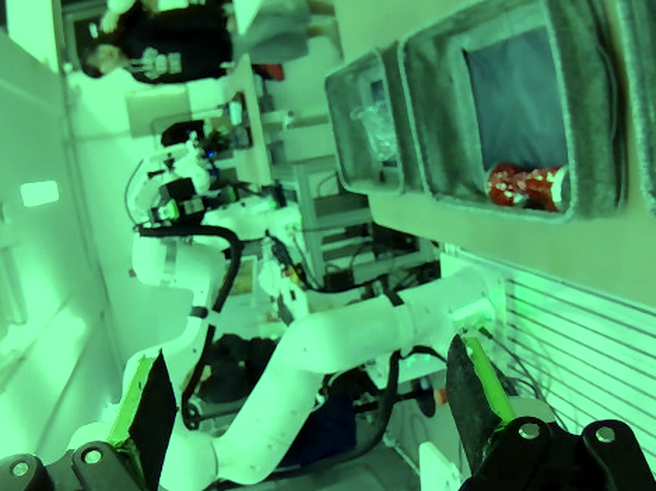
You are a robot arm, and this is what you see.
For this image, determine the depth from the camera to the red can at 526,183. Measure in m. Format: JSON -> {"estimate_m": 0.501}
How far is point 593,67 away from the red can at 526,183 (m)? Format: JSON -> {"estimate_m": 0.149}
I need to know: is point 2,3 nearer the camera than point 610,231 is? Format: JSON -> {"estimate": false}
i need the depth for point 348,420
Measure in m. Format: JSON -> {"estimate_m": 3.027}
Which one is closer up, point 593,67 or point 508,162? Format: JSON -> {"estimate": "point 593,67"}
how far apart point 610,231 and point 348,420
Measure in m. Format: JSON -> {"estimate_m": 2.793}
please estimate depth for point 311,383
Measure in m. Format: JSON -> {"estimate_m": 0.891}
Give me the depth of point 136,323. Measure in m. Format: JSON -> {"estimate_m": 6.000}
